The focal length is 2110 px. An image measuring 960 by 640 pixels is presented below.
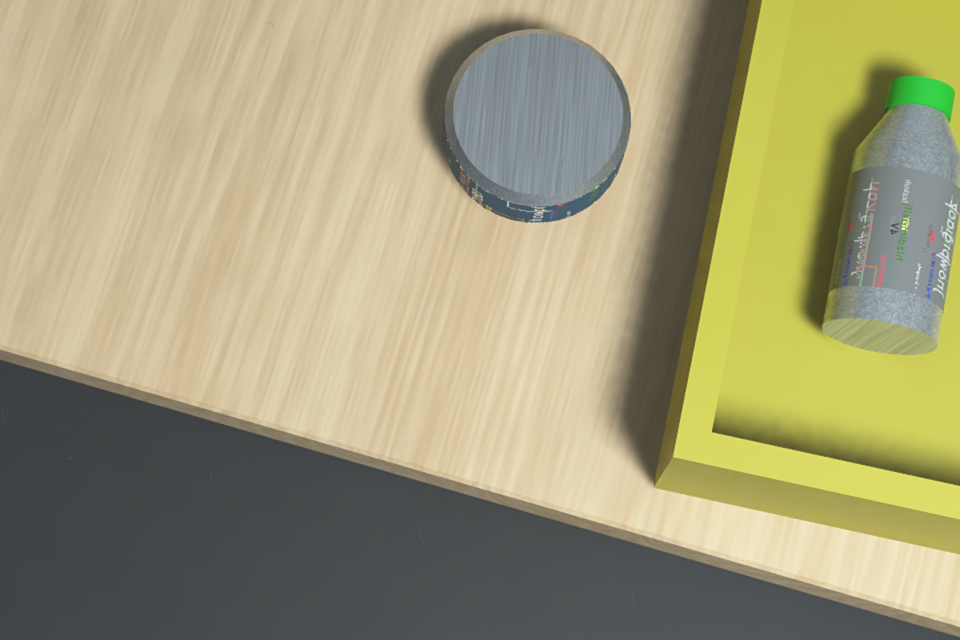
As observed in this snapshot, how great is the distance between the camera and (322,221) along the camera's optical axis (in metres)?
0.974

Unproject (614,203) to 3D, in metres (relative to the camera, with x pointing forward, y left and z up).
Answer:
(0.981, -0.062, 0.054)

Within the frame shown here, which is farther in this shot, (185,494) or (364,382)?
(185,494)

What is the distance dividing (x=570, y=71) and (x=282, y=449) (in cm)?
77.2

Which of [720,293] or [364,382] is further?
[364,382]

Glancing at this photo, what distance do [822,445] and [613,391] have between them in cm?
9.7

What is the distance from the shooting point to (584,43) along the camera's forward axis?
0.965 meters

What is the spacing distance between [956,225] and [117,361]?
382 mm

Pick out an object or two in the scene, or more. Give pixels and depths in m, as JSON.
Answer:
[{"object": "bottle", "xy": [898, 226], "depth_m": 0.925}]

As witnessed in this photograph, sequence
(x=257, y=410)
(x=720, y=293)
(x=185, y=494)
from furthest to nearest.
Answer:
(x=185, y=494) > (x=257, y=410) > (x=720, y=293)

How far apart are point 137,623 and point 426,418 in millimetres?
749

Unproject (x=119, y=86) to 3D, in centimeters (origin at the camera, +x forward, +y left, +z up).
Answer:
(98.8, 16.9, 10.9)

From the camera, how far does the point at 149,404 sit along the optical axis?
5.508ft

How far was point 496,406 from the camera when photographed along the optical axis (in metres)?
0.955

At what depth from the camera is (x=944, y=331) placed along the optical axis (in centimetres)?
96.7

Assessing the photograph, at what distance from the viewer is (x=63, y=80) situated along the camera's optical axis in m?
0.987

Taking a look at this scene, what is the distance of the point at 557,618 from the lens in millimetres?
1646

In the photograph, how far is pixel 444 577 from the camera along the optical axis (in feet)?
5.419
